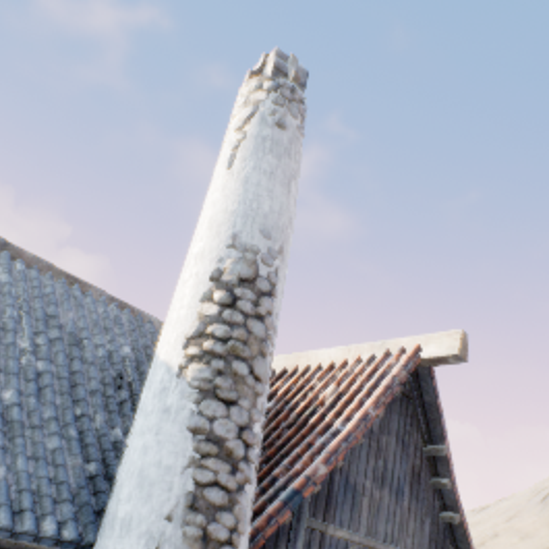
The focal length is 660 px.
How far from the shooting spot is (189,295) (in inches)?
223

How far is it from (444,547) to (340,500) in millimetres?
2102

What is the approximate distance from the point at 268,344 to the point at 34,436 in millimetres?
2139

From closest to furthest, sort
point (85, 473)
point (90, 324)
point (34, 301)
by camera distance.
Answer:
point (85, 473) → point (34, 301) → point (90, 324)

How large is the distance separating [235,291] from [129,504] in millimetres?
1929

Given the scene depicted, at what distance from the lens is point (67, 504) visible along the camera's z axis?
5029mm

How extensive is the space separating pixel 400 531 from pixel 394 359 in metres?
1.93

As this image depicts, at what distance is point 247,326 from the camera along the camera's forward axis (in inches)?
217

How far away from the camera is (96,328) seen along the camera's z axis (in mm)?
7560

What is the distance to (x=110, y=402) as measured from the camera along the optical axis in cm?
666

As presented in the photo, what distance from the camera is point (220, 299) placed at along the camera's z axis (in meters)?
5.55

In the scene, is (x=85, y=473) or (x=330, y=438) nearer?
(x=85, y=473)

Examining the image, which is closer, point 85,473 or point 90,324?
point 85,473

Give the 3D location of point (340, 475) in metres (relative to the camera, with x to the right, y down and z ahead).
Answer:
(0.67, 2.08, 6.64)

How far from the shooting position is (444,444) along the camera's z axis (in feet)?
25.3

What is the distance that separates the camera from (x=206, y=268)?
18.8ft

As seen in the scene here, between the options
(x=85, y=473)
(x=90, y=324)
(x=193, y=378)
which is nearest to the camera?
(x=193, y=378)

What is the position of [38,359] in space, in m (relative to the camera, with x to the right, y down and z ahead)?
(-2.34, 0.86, 6.39)

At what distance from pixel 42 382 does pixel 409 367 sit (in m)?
3.89

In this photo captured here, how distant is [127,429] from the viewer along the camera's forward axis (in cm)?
655

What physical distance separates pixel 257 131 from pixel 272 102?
1.27ft

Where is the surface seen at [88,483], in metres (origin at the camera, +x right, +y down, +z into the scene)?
(-1.61, 1.82, 5.48)

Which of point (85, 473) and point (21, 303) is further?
point (21, 303)
